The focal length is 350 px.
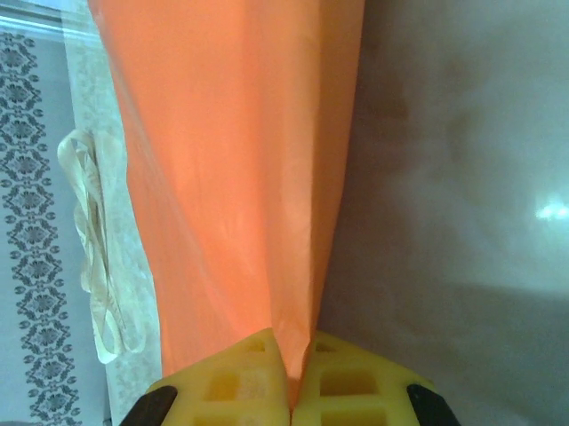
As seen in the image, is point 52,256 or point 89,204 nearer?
point 89,204

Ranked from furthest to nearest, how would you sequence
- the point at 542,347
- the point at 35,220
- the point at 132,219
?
1. the point at 35,220
2. the point at 132,219
3. the point at 542,347

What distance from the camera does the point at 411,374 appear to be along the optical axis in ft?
0.219

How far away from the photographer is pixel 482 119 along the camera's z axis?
0.079m

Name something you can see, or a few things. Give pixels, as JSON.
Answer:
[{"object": "paper", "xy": [241, 160]}]

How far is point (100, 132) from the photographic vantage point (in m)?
0.408

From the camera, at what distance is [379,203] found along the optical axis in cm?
10.2

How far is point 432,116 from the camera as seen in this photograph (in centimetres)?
8.8

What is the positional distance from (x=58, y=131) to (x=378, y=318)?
693 millimetres

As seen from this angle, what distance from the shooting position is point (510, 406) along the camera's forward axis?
0.262 ft

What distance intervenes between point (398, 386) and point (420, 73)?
0.074 m

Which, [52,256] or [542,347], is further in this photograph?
[52,256]

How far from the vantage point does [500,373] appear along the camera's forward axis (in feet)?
0.265

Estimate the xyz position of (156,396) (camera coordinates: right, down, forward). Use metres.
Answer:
(-0.022, 0.031, 0.061)

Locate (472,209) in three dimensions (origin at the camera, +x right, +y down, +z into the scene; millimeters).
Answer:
(45, -2, 83)

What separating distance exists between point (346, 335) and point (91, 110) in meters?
0.448

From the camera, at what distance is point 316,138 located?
73 millimetres

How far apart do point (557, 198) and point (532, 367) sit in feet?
0.123
